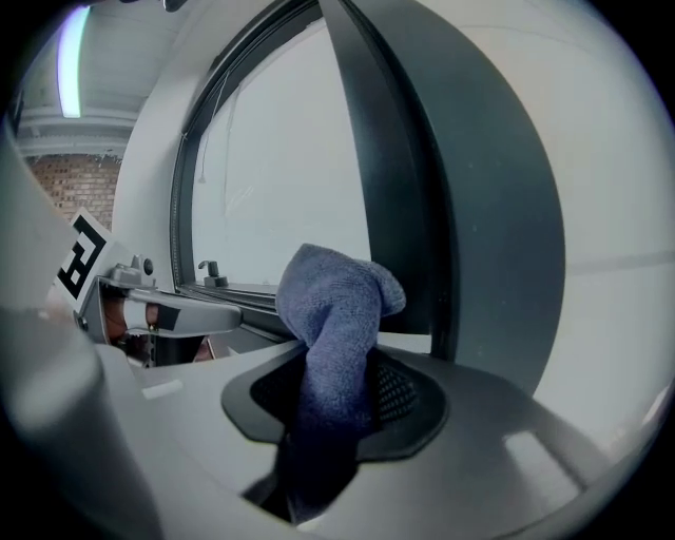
Prompt: Camera distance of the blue cloth at <334, 328>?
Response: 2.9 in

Prompt: What's the range from the camera to the point at <330, 286>?
Response: 3.4 in

Prompt: please estimate depth for the point at <366, 323>
Response: 3.0 in

Prompt: What is the distance between the blue cloth at <334, 328> and the point at <330, 286>, measured point to point?
Response: 0.9 in

Prompt: distance camera the point at <231, 149>
Response: 13.1 in

